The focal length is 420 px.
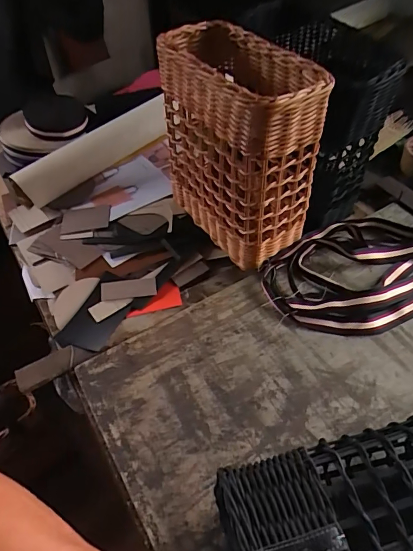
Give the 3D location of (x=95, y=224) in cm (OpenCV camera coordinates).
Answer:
(-20.9, -9.5, 78.8)

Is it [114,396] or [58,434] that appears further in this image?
[58,434]

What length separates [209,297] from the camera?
0.681 m

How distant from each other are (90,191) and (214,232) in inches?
12.77

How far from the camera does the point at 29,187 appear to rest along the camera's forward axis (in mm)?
823

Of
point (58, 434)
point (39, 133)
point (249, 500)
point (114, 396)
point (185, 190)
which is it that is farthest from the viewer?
point (58, 434)

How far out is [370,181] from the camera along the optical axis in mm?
901

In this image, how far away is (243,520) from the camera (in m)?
0.352

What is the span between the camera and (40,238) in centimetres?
79.0

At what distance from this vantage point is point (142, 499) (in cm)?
47.9

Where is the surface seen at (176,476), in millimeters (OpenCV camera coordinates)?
(-35, 236, 491)

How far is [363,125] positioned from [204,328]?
38.1cm

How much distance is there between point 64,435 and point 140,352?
808mm

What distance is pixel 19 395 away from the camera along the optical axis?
1111 mm

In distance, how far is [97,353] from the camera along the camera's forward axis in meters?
0.616

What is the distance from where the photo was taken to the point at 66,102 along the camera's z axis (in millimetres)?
1063

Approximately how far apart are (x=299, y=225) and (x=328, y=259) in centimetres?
8.8

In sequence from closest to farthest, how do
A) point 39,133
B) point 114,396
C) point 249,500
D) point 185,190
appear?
point 249,500 < point 114,396 < point 185,190 < point 39,133

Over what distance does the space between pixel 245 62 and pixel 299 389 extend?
1.660 ft

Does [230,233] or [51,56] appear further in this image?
[51,56]

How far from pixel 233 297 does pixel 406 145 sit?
0.587 metres

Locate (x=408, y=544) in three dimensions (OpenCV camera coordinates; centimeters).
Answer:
(16.2, 21.5, 33.6)

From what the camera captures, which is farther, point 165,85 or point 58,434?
point 58,434
